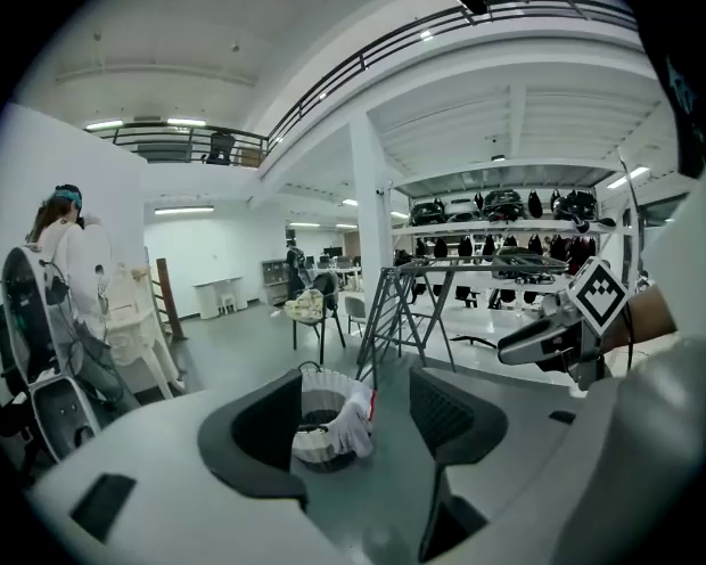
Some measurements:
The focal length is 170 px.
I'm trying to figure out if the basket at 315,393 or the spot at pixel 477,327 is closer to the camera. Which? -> The basket at 315,393 is closer.
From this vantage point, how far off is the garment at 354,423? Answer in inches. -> 20.9 inches, roughly.
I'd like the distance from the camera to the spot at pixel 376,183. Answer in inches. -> Close to 53.8 inches.
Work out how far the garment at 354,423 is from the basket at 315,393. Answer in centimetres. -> Roughly 37.9 centimetres in a straight line.
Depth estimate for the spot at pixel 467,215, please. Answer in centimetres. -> I'd say 110.8 centimetres.
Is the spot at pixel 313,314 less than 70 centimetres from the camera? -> No.
